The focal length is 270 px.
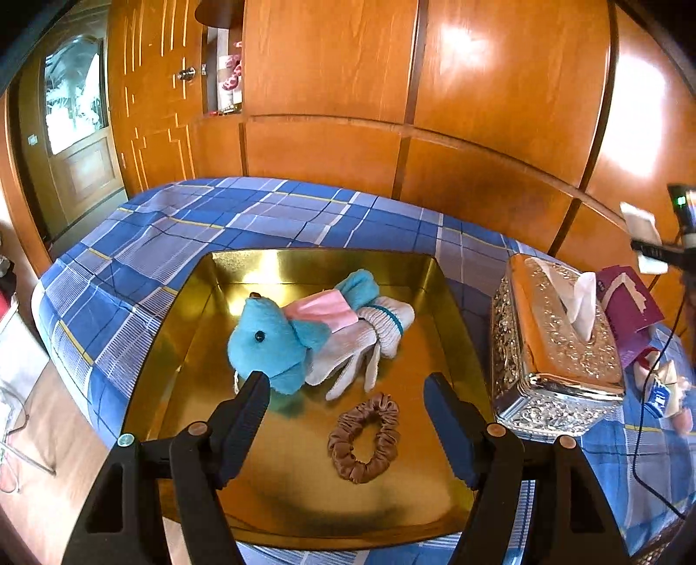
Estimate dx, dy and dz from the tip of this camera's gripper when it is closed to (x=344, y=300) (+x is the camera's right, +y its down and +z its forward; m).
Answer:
(-0.001, -0.037, 0.098)

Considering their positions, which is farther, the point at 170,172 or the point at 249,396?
the point at 170,172

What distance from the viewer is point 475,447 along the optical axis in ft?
0.210

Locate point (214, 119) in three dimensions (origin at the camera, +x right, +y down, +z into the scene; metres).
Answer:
(-0.342, -0.480, 0.512)

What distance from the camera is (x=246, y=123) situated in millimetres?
503

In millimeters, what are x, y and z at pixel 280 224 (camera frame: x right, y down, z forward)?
(-108, -131, 422)

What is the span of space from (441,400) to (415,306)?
0.229 m

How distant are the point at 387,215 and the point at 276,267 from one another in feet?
0.819

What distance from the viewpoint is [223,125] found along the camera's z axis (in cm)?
51.9

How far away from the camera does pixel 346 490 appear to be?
169mm

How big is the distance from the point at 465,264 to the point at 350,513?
1.174 feet

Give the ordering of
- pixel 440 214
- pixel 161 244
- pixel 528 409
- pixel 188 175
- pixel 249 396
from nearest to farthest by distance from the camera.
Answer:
pixel 249 396
pixel 528 409
pixel 161 244
pixel 440 214
pixel 188 175

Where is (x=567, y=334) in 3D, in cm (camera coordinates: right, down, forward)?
(17.6, 2.5, 15.7)

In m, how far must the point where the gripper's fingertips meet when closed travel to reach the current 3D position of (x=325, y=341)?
0.078

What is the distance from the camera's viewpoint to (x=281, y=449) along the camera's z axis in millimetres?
190

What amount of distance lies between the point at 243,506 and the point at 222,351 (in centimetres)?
15.5

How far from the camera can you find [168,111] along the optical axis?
83.5 centimetres

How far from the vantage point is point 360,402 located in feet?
0.732

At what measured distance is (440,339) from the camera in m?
0.272

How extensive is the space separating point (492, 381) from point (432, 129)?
1.461ft

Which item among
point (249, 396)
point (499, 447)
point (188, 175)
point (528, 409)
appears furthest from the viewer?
point (188, 175)

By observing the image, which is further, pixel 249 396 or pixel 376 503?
pixel 376 503

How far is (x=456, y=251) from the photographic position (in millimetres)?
399

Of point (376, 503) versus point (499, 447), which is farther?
point (376, 503)

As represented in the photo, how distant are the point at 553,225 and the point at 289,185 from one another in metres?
0.590

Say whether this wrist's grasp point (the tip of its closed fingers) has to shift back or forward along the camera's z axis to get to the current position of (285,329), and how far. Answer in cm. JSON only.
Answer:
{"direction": "forward", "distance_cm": 6.8}

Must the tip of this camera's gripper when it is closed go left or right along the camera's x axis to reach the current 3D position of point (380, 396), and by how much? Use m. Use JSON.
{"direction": "right", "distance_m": 0.028}
